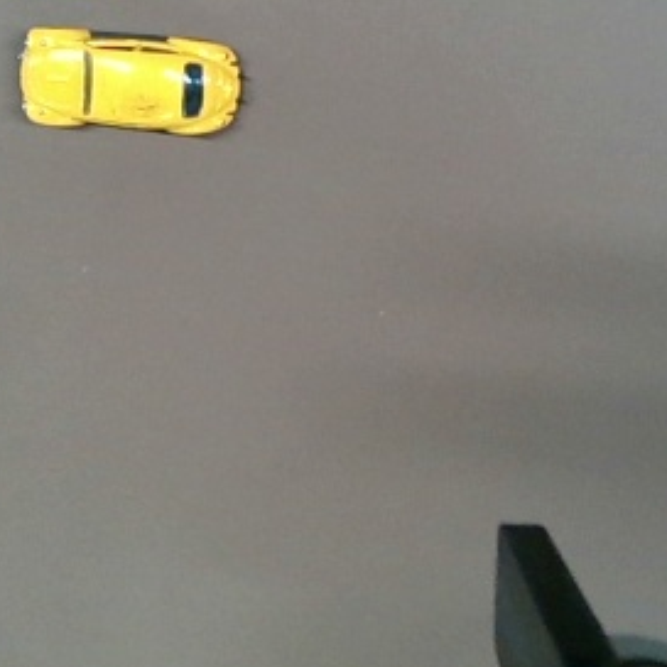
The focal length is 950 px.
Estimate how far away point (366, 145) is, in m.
0.481
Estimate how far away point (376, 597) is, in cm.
53.5
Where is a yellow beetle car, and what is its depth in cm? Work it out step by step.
Pixel: (82, 77)
Edges: (19, 74), (242, 87)
Apparent size = √((242 - 19)² + (87 - 74)²) = 223 px
Real size ≈ 10.7 cm
Distance from the camera = focal length · real size / apparent size = 950 · 10.7 / 223 = 45.6 cm
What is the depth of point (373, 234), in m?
0.490
